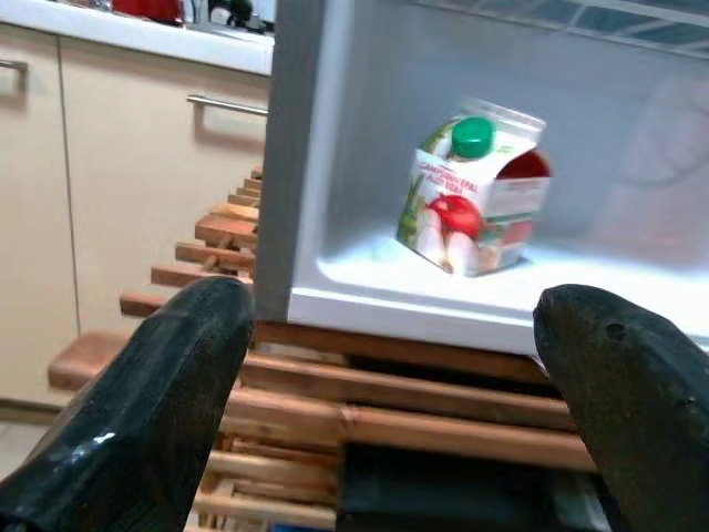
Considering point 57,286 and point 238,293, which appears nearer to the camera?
point 238,293

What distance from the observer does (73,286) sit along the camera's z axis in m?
0.77

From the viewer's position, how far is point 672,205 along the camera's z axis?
0.42 metres

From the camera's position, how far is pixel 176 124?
0.65 meters

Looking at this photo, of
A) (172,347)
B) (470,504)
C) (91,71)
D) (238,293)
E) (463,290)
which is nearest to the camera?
(172,347)

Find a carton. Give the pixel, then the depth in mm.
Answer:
(473, 190), 283 mm

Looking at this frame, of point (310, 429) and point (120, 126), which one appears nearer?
point (310, 429)

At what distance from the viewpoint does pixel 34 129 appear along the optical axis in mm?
673

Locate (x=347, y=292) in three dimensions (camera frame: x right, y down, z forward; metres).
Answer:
(-0.004, 0.021, 0.274)

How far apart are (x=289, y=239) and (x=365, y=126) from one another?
6.22 inches

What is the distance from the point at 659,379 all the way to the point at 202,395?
0.07 m

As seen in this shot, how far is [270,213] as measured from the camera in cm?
25.4

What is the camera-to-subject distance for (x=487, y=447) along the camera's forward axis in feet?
0.78

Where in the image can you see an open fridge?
(331, 165)

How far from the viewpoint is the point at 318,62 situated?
0.764ft

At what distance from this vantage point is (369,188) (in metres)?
0.39

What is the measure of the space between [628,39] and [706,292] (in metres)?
0.22

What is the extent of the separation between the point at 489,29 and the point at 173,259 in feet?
1.88

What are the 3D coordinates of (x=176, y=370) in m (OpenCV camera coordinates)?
(-0.025, 0.016, 0.064)
